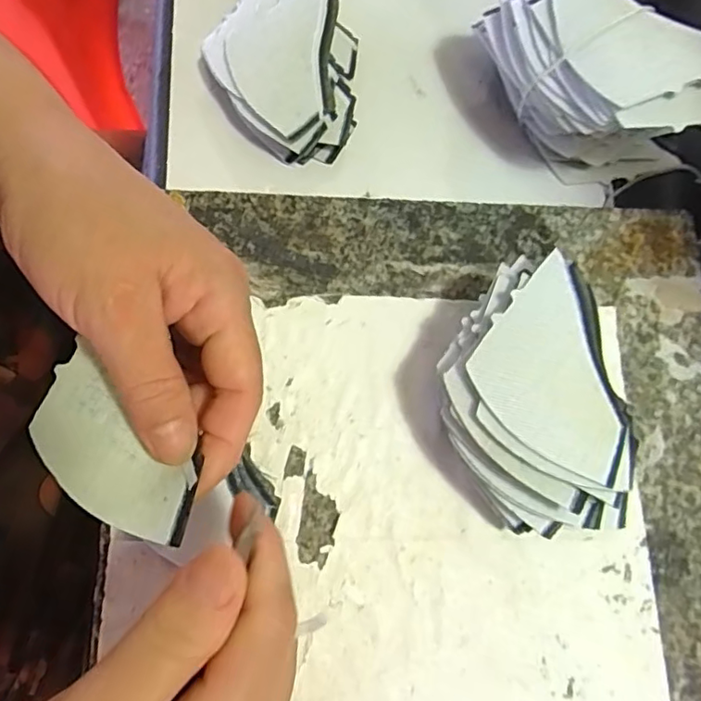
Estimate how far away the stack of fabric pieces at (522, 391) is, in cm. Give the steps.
Edge pixels: (520, 255), (601, 529)
Physical span: about 12.8 cm
Span in pixels = sqrt((601 - 520)^2 + (529 - 255)^2) = 286 px
Focal length: about 570 px
Distance from the camera = focal length * physical span / span in pixels = 570 * 12.8 / 286 = 25.5 cm
